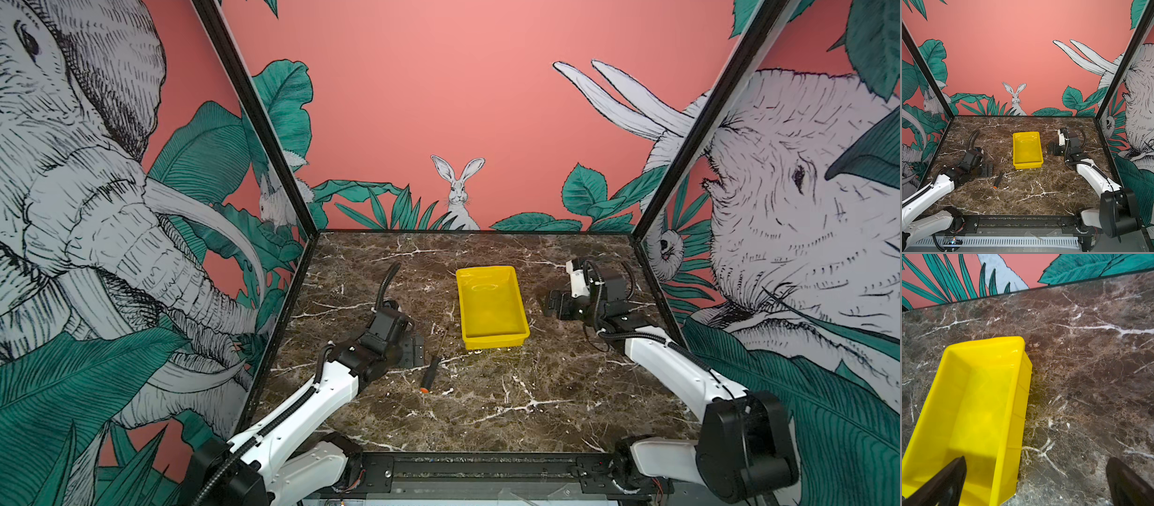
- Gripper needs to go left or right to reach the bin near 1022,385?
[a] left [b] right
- a
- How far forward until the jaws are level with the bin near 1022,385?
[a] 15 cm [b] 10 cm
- a
